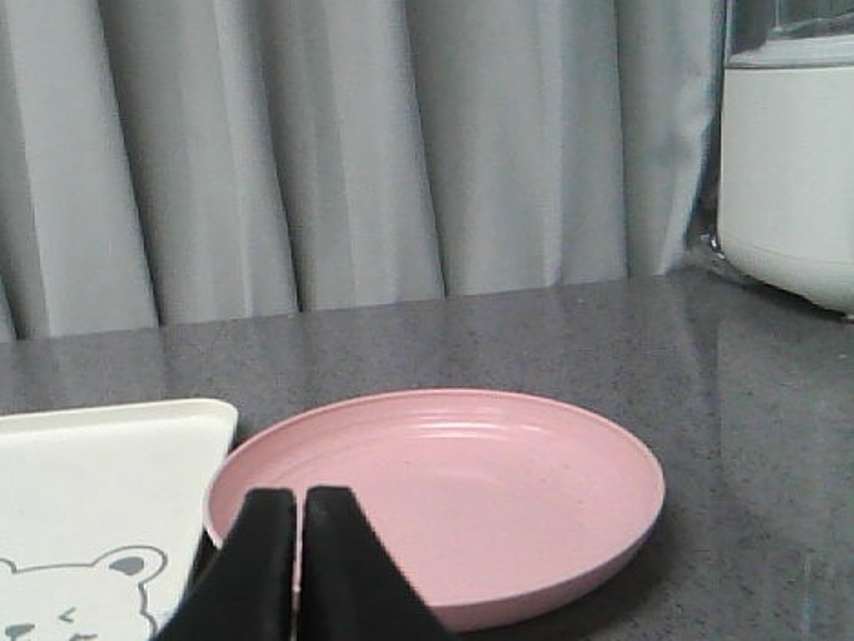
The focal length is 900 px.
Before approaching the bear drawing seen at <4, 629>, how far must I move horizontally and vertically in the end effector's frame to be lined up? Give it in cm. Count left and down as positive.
(+11.8, +17.6)
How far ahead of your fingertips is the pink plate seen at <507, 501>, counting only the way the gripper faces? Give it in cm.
25.5
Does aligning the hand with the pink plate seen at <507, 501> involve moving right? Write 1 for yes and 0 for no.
1
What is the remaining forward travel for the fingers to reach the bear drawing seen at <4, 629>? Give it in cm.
20.0
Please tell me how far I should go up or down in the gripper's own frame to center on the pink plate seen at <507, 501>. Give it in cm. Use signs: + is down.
+15.2
